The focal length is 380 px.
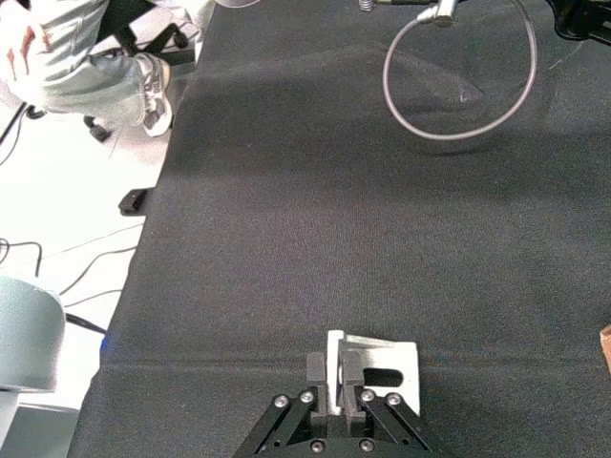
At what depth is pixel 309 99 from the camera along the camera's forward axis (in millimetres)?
304

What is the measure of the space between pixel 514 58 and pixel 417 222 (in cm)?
15.4

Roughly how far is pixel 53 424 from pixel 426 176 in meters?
0.537

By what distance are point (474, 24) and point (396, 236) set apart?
0.653 feet

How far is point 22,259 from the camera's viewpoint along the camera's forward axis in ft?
4.333

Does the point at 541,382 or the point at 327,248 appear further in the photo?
the point at 327,248

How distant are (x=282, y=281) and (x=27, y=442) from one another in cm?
43.3

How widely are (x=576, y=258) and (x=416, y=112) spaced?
0.458 feet

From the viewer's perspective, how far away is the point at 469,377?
0.607 feet

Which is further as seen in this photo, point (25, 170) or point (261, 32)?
point (25, 170)

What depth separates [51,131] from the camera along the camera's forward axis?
5.417 ft

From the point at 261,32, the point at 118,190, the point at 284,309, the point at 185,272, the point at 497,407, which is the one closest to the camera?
the point at 497,407

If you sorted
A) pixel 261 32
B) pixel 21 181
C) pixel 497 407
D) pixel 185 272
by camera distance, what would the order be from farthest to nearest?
pixel 21 181 > pixel 261 32 > pixel 185 272 > pixel 497 407

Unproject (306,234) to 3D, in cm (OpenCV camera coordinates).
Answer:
(0.1, 0.3, 24.6)

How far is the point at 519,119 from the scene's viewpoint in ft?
0.817

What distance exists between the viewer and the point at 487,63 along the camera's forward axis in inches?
10.91

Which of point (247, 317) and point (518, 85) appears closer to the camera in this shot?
point (247, 317)

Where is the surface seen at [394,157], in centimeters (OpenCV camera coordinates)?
(6.2, -5.0, 25.8)

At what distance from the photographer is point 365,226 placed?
0.782 feet

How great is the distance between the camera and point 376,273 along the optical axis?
0.222 meters

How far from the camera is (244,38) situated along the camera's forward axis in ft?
1.197

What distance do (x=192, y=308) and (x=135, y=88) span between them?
121.7 centimetres

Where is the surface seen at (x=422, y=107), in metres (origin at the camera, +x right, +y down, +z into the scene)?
(0.086, -0.090, 0.273)
